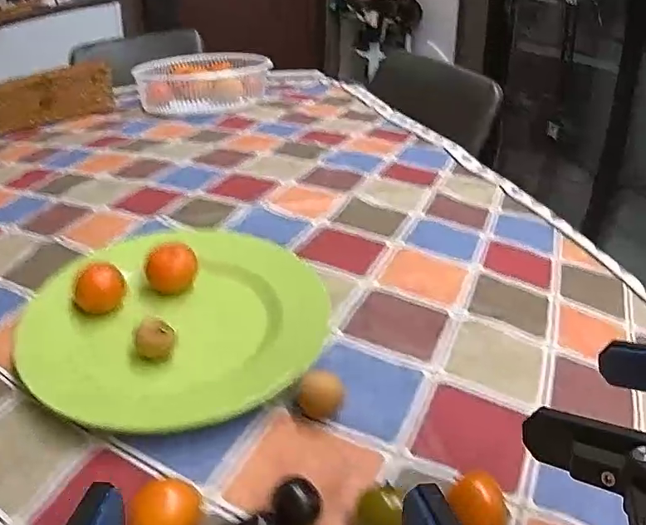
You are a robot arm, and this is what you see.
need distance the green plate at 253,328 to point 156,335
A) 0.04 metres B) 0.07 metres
B) 0.07 metres
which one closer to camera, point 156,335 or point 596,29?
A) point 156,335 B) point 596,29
A) point 156,335
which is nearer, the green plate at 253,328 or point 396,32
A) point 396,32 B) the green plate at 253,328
B) the green plate at 253,328
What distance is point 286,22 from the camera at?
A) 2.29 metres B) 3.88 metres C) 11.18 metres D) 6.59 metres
A) 2.29 metres
